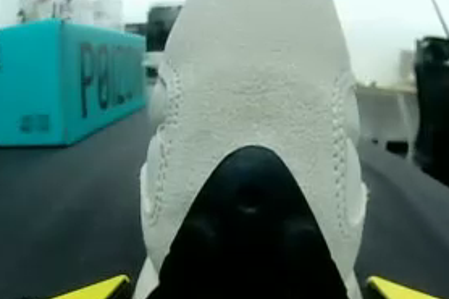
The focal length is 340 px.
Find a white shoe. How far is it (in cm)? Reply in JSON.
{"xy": [254, 71], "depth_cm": 7.6}
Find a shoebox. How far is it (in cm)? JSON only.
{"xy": [49, 81], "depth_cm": 35.0}
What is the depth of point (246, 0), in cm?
7.6
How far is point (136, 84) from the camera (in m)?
0.66
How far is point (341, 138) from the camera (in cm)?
8.1
